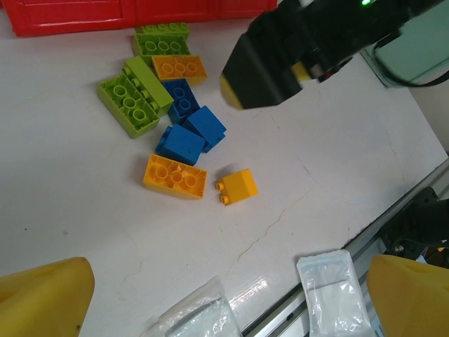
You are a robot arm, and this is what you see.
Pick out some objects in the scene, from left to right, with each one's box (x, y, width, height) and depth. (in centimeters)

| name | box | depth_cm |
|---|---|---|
| red plastic bin | [0, 0, 277, 37] | 25.4 |
| green toy block | [98, 74, 61, 64] | 29.5 |
| green toy block | [123, 56, 50, 61] | 29.2 |
| green toy block | [133, 34, 57, 22] | 32.8 |
| green toy block | [135, 22, 55, 18] | 35.5 |
| clear plastic packet | [142, 277, 100, 60] | 26.9 |
| orange toy block | [143, 154, 64, 45] | 28.2 |
| orange toy block | [152, 55, 55, 31] | 34.4 |
| blue toy block | [156, 124, 49, 42] | 28.7 |
| blue toy block | [162, 79, 38, 45] | 32.1 |
| blue toy block | [182, 106, 45, 47] | 30.9 |
| orange toy block | [215, 169, 43, 37] | 30.9 |
| clear plastic packet | [297, 250, 77, 87] | 34.7 |

